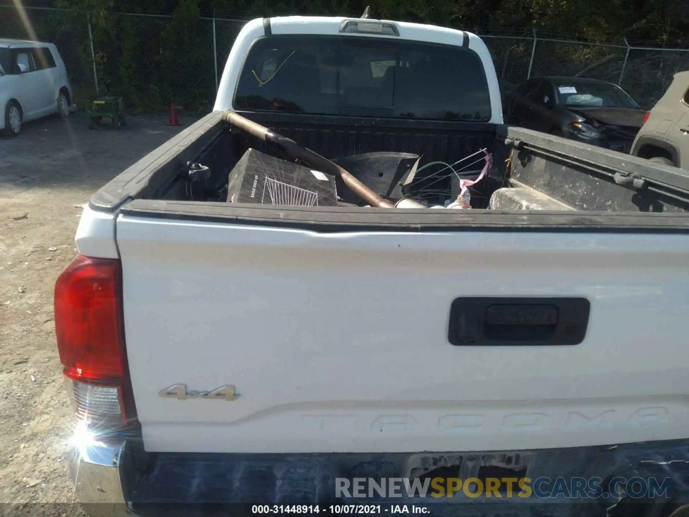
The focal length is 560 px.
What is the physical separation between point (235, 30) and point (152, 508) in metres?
15.9

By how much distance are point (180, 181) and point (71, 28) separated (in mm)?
15545

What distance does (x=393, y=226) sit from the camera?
1.51m

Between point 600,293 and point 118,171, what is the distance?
30.6 feet

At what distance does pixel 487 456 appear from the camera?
1795 mm

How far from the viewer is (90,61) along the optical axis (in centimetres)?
1496

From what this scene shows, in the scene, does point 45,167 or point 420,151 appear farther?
point 45,167

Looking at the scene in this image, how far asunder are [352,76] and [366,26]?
0.35 meters

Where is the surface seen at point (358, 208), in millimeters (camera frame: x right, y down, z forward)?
(42, -152, 1690)

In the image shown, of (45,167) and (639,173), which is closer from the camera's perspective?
(639,173)

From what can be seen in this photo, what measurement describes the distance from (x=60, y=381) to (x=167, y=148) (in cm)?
221

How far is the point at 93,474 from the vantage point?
1.60m

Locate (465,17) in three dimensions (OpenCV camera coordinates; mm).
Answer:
(4248, -8464, 19562)

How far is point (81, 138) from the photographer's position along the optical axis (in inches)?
474

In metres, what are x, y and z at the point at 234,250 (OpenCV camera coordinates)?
(-0.29, -0.02, 1.48)

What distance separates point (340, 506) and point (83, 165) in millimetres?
9620

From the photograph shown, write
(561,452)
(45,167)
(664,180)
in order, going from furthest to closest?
(45,167)
(664,180)
(561,452)

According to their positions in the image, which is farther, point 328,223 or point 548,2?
point 548,2

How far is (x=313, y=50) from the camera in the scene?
3.85 m

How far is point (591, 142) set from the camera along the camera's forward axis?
9742 millimetres

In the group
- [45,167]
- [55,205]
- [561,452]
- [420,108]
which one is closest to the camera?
[561,452]

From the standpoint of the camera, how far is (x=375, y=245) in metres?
1.50

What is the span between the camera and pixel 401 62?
3.93 m
